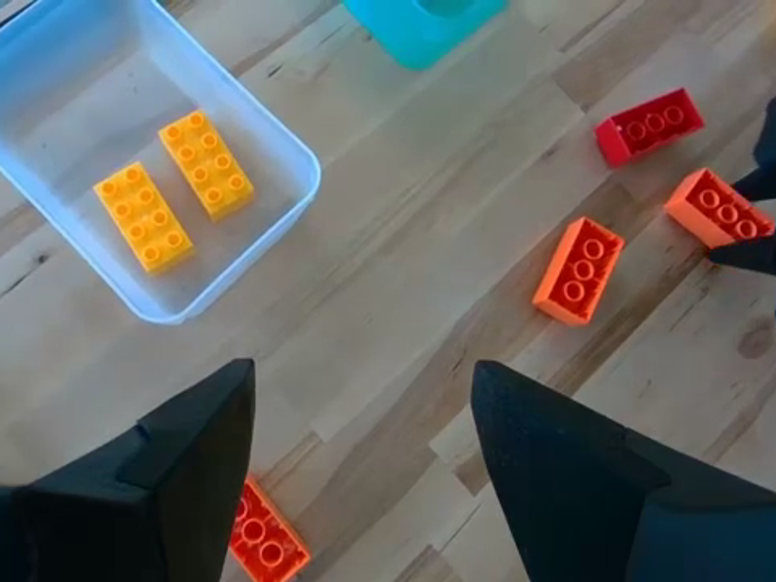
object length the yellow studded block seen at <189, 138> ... 6.8 cm
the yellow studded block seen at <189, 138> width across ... 3.2 cm
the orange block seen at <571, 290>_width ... 3.7 cm
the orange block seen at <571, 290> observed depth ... 34.2 cm
